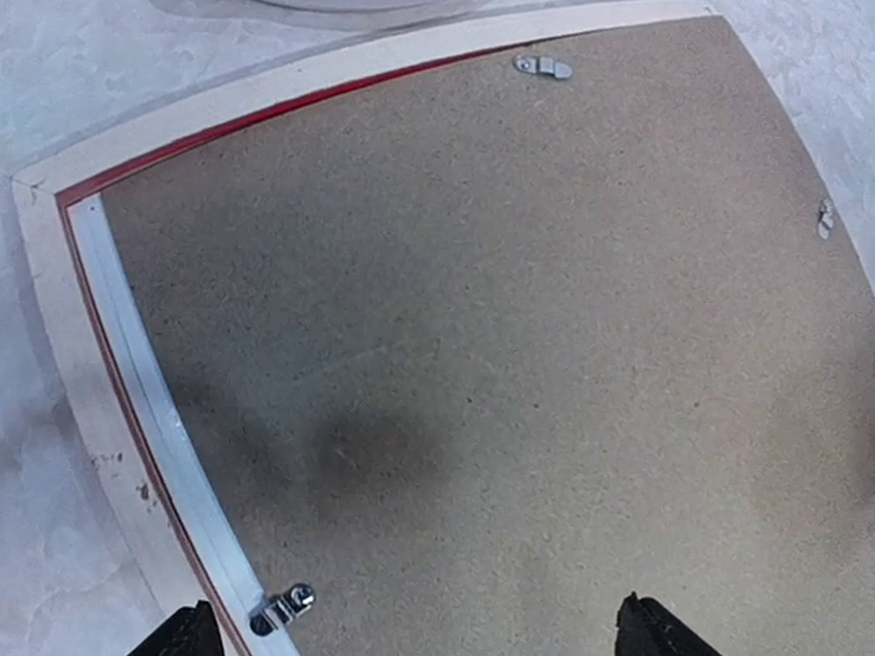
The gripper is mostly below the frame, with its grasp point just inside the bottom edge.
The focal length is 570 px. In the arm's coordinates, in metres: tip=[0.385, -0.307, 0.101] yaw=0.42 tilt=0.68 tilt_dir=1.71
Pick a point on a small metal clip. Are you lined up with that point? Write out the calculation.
Small metal clip: at (287, 605)
Spot straight below the gripper: (361, 569)
Offset right in the picture: about -0.023 m
Offset up in the picture: about -0.012 m
Picture right, in the arm's axes = (cos(yaw), sin(yaw)) = (cos(0.42), sin(0.42)) = (0.913, 0.408)
Picture up, in the arm's axes = (-sin(yaw), cos(yaw)) = (-0.408, 0.913)
Move = offset right * picture right + offset up * picture up = -0.023 * (0.913, 0.408) + (-0.012) * (-0.408, 0.913) = (-0.016, -0.020) m
Target = tip + move = (0.385, -0.307) + (-0.016, -0.020) = (0.369, -0.327) m
Length of the move = sqrt((-0.016)^2 + (-0.020)^2) = 0.026 m
Lined up (within 0.02 m)? 0.026 >= 0.02, so no
